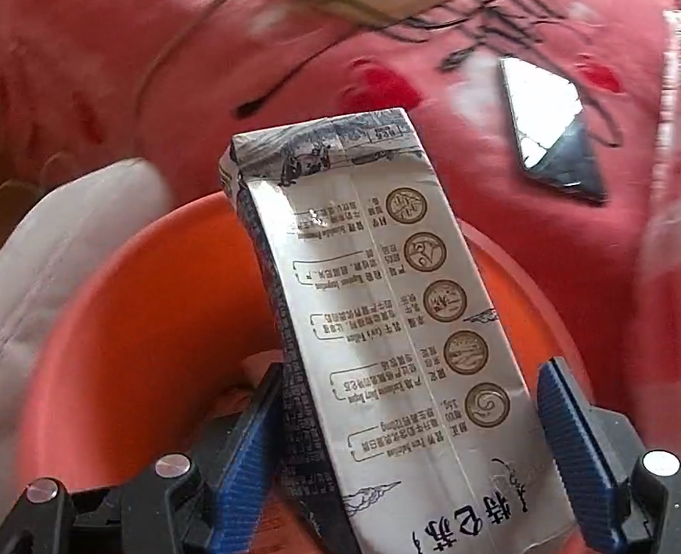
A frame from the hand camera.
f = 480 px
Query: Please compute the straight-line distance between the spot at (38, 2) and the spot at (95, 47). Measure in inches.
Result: ~5.4 inches
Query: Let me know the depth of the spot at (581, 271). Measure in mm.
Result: ~244 millimeters
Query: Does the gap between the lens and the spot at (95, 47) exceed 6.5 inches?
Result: yes
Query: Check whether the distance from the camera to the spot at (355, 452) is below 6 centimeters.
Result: no
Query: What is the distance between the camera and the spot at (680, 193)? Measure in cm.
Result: ~22.2 centimeters
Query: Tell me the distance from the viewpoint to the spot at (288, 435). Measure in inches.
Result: ~4.3 inches
